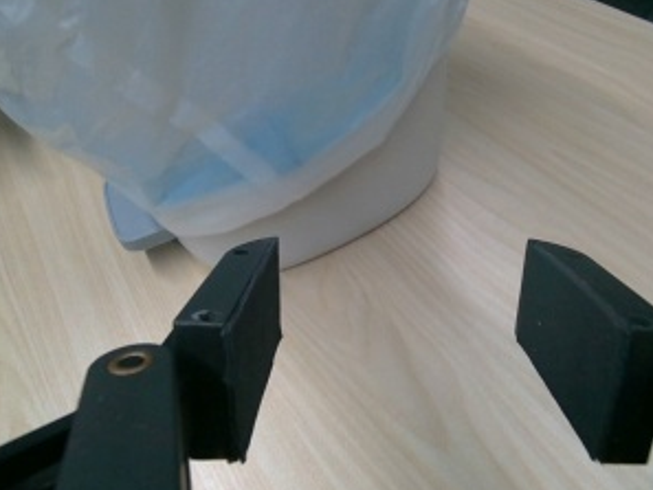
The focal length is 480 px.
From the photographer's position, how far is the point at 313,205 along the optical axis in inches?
9.91

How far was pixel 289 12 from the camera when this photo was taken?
0.16 m

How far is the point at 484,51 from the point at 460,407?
29.4cm

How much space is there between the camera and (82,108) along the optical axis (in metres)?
0.18

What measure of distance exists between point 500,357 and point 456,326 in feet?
0.09

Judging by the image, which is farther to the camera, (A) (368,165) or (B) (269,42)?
(A) (368,165)

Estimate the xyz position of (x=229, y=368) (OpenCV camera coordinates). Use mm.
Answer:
(-14, 18, 73)

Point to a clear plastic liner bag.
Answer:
(220, 73)

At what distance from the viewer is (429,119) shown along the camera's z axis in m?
0.26

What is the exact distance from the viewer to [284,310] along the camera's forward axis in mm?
271

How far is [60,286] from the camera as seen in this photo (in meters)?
0.31

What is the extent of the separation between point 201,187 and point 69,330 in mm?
140

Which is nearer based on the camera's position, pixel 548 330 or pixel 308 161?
pixel 548 330

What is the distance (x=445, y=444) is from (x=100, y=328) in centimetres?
20.2

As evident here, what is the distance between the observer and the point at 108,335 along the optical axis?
0.918 feet

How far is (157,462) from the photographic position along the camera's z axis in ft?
0.17

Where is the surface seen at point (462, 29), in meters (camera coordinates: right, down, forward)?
(0.119, -0.188, 0.407)
